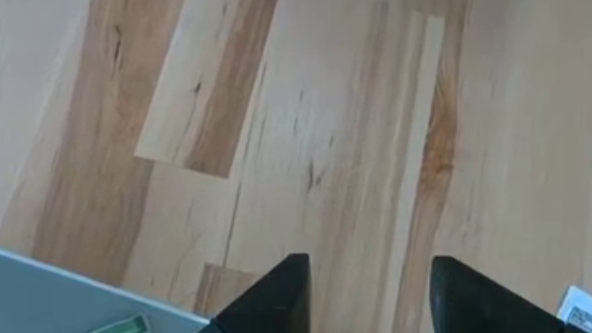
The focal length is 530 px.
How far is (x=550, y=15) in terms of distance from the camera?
0.928ft

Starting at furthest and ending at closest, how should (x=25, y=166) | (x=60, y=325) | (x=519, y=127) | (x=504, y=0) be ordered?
(x=504, y=0), (x=519, y=127), (x=25, y=166), (x=60, y=325)

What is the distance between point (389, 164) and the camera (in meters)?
0.252

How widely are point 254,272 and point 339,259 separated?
1.51 inches

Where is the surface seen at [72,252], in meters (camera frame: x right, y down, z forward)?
(-0.096, 0.037, 0.231)

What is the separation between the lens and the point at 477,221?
9.72 inches

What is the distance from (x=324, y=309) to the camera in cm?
23.1

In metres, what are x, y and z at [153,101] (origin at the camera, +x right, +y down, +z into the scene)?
(-0.066, -0.030, 0.253)

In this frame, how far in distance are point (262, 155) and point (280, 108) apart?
0.083ft

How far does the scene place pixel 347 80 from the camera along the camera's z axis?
26.3cm

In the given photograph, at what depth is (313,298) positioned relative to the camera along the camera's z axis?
23.2 centimetres

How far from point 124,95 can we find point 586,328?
24.2cm

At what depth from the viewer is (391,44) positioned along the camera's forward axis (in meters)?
0.271

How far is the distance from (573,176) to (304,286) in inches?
8.57

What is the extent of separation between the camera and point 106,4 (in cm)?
26.5

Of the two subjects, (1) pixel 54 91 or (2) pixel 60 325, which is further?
(1) pixel 54 91

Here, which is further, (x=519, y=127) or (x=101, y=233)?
(x=519, y=127)

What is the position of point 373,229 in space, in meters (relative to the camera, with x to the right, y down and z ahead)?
(0.036, 0.030, 0.242)

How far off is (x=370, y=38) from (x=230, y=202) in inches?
4.33

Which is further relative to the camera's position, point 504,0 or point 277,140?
point 504,0

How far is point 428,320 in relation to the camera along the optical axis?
0.232m

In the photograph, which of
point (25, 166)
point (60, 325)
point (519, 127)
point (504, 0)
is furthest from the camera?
point (504, 0)

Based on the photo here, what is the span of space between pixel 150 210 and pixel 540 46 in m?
0.217
